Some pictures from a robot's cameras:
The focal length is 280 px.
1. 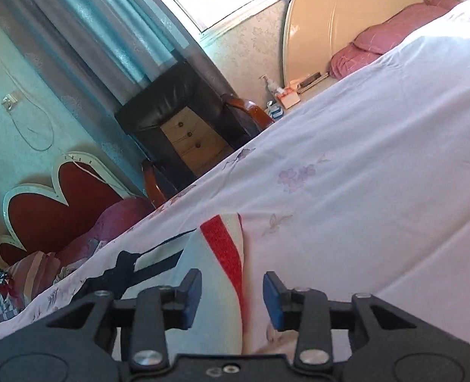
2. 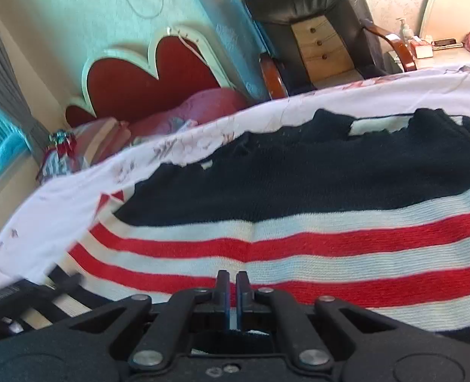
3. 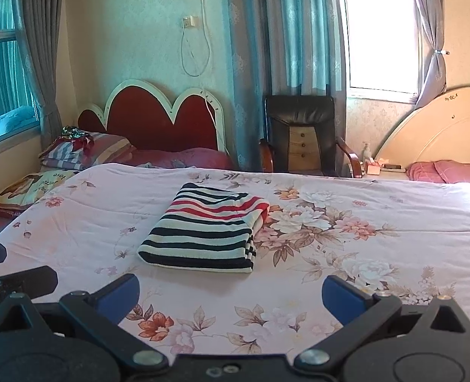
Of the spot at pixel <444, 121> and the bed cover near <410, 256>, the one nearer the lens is the bed cover near <410, 256>.
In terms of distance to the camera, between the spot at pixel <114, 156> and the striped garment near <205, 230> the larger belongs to the spot at pixel <114, 156>.
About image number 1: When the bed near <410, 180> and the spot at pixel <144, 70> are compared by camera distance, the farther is the spot at pixel <144, 70>.
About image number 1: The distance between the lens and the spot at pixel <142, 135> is one hundred twenty-two centimetres.
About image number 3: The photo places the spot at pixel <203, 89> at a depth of one hundred ninety-three centimetres.
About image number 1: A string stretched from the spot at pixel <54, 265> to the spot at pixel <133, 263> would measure one hundred sixty centimetres.
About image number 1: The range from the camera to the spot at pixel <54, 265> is one hundred forty-nine centimetres.
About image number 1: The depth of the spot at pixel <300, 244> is twenty centimetres.
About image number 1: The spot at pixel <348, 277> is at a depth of sixteen centimetres.
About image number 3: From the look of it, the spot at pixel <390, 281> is forty-two centimetres from the camera.
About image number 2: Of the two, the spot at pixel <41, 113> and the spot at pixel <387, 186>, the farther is the spot at pixel <41, 113>.
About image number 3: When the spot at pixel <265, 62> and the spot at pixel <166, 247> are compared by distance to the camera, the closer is the spot at pixel <166, 247>.
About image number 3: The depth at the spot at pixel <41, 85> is one hundred seventy-six centimetres.
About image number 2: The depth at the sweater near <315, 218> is nineteen centimetres.
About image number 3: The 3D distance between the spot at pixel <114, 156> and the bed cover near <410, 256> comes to one hundred eighty-three centimetres.
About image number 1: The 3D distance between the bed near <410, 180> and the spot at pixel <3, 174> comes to two hundred eighteen centimetres.
